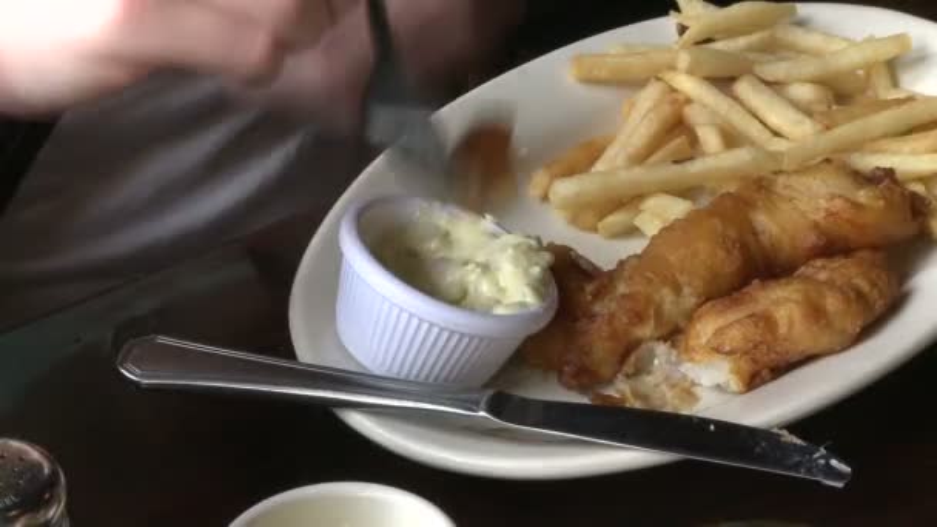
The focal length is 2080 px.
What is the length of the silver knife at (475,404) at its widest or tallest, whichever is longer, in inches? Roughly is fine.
8 inches

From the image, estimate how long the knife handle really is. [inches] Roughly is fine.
4 inches

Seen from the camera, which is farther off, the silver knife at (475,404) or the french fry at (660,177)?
the french fry

